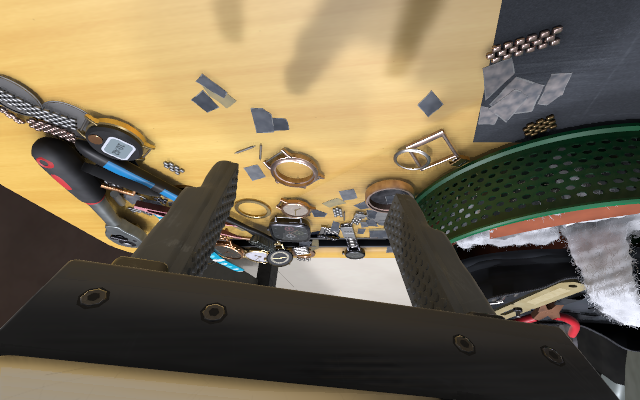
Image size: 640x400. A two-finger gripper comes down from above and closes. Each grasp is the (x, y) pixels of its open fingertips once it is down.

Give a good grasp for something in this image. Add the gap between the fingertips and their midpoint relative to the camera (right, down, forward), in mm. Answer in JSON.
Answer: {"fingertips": [[257, 217], [324, 223]], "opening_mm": 71, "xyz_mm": [-31, 22, 326]}

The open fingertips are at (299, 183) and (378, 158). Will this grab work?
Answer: No

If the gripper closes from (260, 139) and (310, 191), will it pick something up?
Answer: Yes

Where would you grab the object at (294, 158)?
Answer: [[258, 179], [331, 154]]

